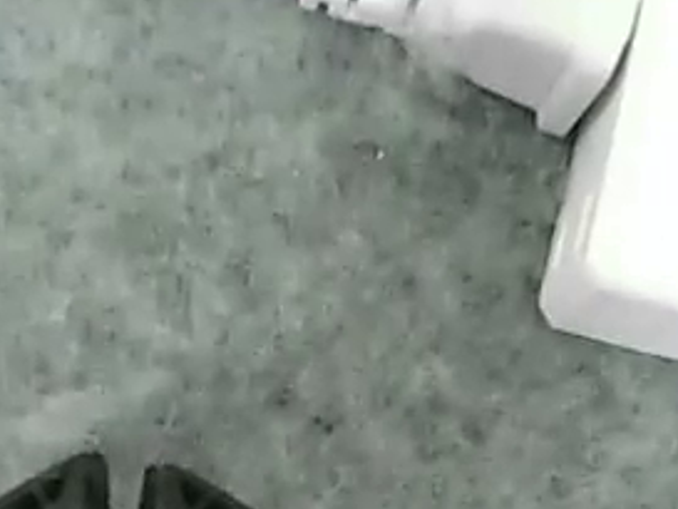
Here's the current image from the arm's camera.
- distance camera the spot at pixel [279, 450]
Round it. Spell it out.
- Fourteen centimetres.
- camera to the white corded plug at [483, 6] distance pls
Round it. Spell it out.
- Thirteen centimetres.
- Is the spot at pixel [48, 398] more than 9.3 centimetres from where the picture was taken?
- Yes.
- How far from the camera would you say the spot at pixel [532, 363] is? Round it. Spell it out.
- Fifteen centimetres.
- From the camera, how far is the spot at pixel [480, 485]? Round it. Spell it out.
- Fourteen centimetres.
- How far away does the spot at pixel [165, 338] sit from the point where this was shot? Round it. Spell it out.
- Fourteen centimetres.
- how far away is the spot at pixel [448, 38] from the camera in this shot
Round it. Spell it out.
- Fourteen centimetres.
